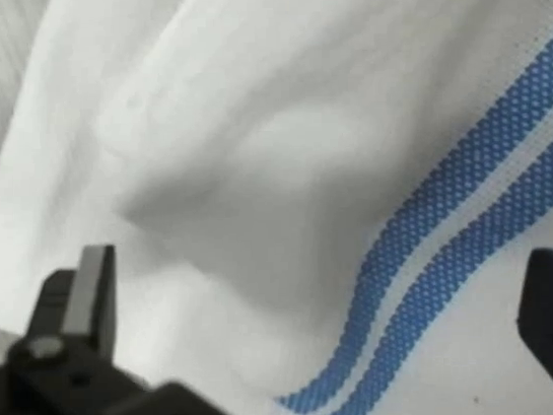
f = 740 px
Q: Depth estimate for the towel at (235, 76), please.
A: 6 in
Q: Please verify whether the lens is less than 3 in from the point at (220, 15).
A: No
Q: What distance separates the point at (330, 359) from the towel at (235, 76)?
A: 3 in
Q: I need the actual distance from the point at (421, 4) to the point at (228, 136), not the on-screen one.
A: 2 in
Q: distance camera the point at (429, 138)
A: 7 in
